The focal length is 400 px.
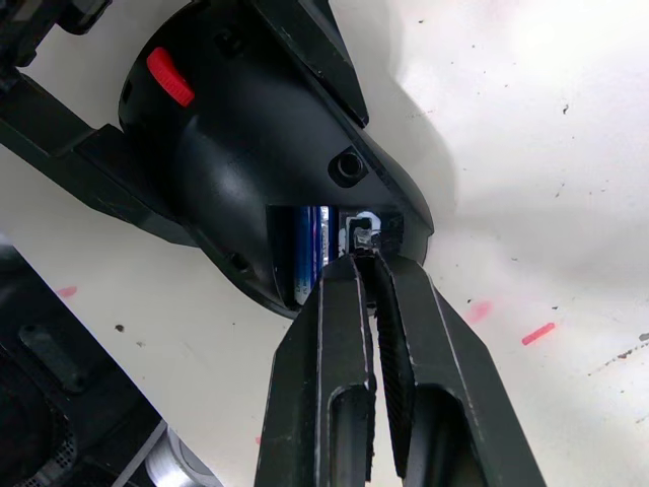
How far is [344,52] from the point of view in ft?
0.344

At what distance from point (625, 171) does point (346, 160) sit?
0.088 metres

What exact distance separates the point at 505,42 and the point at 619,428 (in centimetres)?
13.6

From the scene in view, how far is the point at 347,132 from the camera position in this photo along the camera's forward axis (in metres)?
0.104

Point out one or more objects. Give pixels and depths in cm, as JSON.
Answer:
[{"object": "battery", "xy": [307, 250], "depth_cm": 11.6}]

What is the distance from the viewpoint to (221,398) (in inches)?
6.82

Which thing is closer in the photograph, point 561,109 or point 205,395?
point 561,109

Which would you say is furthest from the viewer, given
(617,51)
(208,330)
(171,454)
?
(171,454)

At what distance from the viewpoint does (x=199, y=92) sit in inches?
4.27

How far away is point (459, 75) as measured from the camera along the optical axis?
12.5 cm

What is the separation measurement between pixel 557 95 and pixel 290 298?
0.103 m

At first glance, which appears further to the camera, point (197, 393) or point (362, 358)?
point (197, 393)

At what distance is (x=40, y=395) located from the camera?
271mm

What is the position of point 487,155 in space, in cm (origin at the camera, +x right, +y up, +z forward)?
(5.2, 2.6, 12.7)

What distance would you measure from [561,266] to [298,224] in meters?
0.087

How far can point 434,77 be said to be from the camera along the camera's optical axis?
126mm

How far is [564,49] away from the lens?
0.118 meters

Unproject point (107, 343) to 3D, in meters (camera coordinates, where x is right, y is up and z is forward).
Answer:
(-0.095, -0.047, 0.173)
